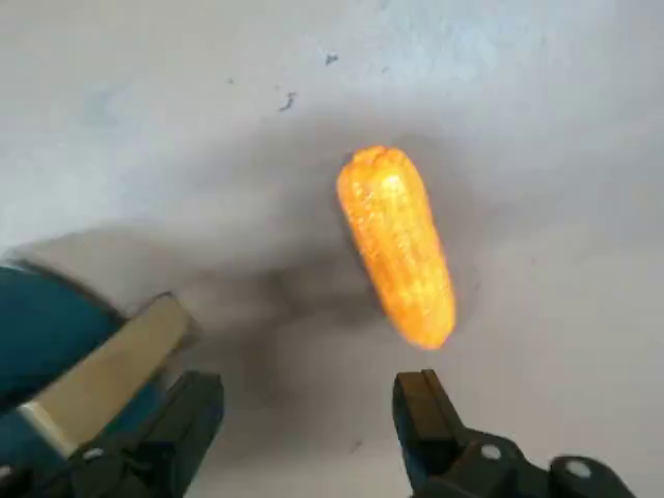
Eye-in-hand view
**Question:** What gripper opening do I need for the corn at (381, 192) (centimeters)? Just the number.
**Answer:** 4.5

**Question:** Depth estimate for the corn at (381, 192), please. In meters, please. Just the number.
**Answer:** 0.214

